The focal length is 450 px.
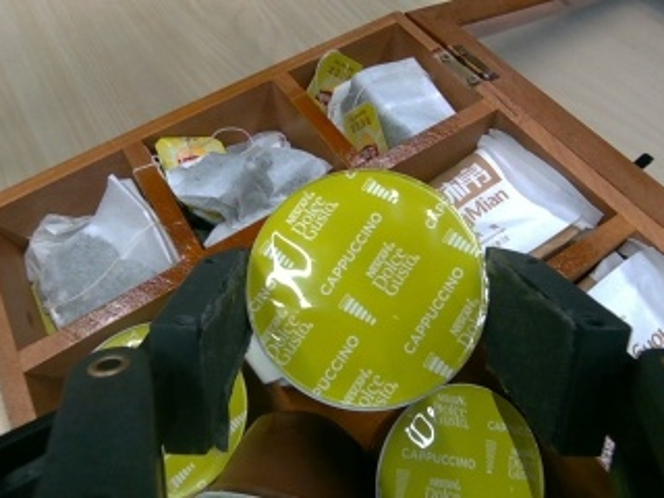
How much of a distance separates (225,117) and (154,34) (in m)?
0.14

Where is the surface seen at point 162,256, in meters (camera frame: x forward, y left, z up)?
(0.152, 0.057, -0.002)

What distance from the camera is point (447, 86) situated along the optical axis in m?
0.18

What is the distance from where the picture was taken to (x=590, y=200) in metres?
0.15

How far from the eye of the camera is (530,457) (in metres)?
0.12

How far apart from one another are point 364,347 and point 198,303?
0.03 metres

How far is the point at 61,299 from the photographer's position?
155 mm

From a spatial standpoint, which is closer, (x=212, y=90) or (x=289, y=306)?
(x=289, y=306)

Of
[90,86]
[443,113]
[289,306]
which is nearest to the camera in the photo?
[289,306]

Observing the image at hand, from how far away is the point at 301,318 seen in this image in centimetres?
8.6

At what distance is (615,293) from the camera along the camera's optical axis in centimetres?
14.3

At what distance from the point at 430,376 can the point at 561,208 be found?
104 millimetres

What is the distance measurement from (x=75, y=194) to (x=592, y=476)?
18.2 centimetres

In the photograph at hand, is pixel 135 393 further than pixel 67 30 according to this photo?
No

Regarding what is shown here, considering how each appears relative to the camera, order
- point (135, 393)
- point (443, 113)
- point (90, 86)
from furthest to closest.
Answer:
1. point (90, 86)
2. point (443, 113)
3. point (135, 393)

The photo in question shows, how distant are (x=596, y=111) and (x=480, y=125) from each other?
109 millimetres

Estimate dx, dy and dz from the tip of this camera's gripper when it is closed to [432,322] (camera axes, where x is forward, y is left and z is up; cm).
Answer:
(-2.7, -1.2, -0.8)

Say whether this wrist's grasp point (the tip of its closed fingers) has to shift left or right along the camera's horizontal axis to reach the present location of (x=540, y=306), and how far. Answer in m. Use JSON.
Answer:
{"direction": "right", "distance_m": 0.027}

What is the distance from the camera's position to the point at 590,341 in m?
0.07

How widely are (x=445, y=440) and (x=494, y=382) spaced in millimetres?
24

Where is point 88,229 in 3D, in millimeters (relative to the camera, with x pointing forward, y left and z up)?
(169, 93, 7)

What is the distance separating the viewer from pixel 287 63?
18.5 cm

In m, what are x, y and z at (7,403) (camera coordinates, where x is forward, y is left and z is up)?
(0.123, 0.090, -0.043)

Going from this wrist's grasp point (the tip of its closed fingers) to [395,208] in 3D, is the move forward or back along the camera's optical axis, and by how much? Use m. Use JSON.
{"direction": "back", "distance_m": 0.025}

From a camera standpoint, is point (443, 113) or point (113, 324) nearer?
point (113, 324)

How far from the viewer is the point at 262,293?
8.8 centimetres

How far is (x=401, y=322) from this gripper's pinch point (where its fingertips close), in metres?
0.03
